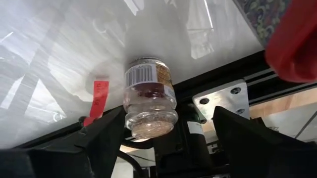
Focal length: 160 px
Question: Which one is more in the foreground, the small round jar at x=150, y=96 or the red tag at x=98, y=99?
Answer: The small round jar.

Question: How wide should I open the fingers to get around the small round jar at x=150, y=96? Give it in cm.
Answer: 4.0 cm.

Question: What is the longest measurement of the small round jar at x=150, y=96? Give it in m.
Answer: 0.065 m.

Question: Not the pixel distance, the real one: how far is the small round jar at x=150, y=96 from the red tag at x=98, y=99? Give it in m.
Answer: 0.068 m.

